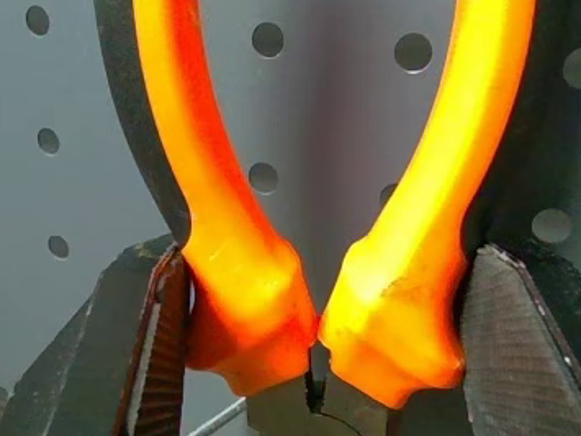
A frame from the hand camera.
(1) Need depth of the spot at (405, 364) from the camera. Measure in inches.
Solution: 3.5 inches or so.
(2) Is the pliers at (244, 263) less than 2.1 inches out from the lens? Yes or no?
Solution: no
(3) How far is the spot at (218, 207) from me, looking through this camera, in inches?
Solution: Around 3.2 inches.
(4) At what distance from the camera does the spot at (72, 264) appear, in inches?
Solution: 5.5 inches.
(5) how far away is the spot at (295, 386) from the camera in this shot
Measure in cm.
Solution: The camera is 9.9 centimeters from the spot at (295, 386).
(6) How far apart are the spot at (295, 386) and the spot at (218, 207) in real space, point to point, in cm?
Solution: Best guess: 3.3 centimeters.
